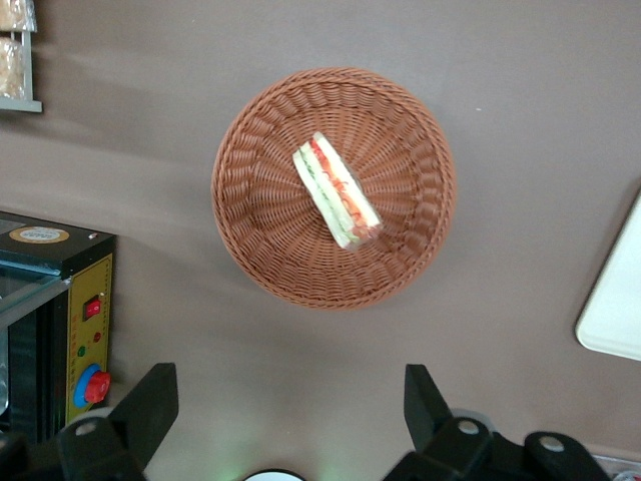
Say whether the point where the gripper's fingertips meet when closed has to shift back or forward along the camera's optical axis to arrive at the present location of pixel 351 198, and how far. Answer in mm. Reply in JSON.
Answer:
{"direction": "forward", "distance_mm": 254}

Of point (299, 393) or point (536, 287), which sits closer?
point (536, 287)

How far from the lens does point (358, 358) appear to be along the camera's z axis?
59.5 centimetres

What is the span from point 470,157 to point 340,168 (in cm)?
18.9

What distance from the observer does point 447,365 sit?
596 millimetres

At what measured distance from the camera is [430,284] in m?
0.558

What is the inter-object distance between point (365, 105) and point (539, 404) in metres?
0.534

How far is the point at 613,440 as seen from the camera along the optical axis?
24.90 inches

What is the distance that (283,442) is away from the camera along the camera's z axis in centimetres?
64.3

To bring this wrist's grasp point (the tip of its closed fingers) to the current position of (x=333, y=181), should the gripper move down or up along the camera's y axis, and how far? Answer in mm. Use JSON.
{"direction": "up", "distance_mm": 124}

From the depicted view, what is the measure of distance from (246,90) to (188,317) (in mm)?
332

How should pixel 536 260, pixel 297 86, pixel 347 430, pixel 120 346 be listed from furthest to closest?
pixel 347 430 → pixel 120 346 → pixel 536 260 → pixel 297 86

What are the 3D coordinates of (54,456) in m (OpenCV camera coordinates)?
(-0.069, 0.054, 0.099)

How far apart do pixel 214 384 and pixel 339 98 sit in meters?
0.463

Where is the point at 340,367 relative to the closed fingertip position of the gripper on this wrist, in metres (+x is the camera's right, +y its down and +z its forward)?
(0.038, 0.135, 0.436)

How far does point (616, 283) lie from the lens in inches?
21.59

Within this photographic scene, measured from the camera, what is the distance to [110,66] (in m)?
0.480

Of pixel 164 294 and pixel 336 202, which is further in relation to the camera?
pixel 164 294

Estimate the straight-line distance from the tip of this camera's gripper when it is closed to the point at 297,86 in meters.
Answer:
0.359

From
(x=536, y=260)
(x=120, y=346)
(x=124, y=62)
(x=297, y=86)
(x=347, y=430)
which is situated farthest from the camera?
(x=347, y=430)

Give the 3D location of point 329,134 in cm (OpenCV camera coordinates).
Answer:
(0.7, -13.8, 48.3)

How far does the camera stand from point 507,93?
483 mm

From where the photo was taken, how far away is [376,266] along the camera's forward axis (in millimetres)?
528

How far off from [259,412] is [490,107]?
56.1 cm

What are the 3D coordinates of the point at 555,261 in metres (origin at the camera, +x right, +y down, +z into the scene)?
(0.328, 0.022, 0.546)

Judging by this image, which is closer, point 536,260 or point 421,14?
point 421,14

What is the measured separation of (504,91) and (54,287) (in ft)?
1.880
